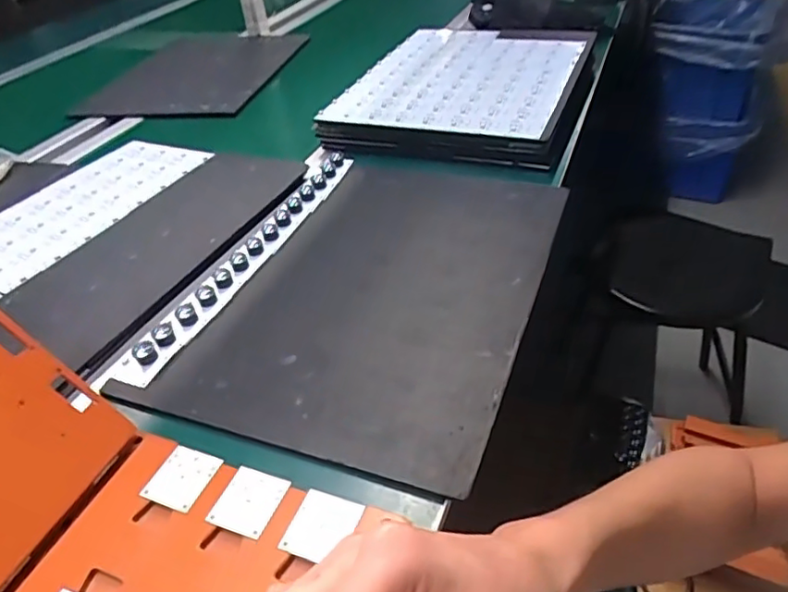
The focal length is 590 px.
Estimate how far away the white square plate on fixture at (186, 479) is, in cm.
44.5
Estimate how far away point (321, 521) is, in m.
0.40
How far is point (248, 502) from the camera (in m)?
0.42
